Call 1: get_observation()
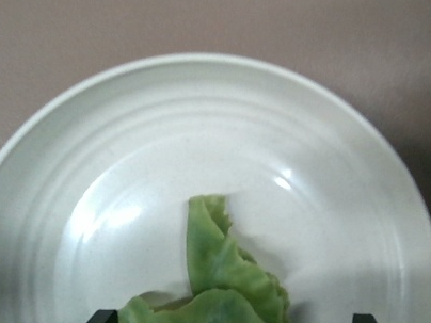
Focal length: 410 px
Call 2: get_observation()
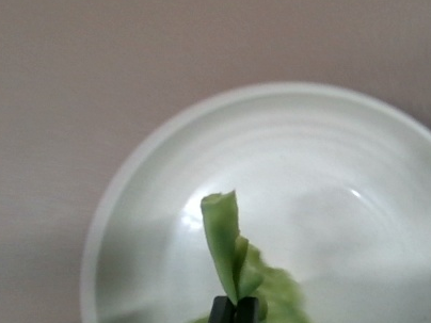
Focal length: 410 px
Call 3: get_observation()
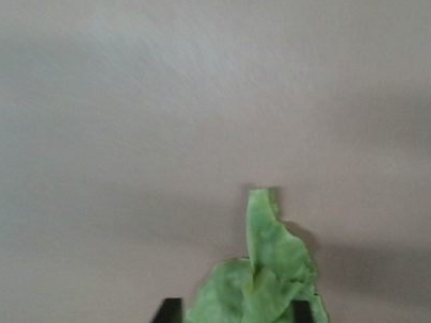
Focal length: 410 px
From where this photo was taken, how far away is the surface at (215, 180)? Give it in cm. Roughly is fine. 25 centimetres
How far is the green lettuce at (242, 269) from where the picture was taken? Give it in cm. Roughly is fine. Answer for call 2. 15 centimetres
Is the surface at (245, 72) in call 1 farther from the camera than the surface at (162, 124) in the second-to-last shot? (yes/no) no
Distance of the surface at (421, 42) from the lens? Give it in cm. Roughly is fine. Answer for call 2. 20 centimetres
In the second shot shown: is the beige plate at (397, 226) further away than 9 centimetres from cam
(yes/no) yes
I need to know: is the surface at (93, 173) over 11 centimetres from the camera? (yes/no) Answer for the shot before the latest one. yes
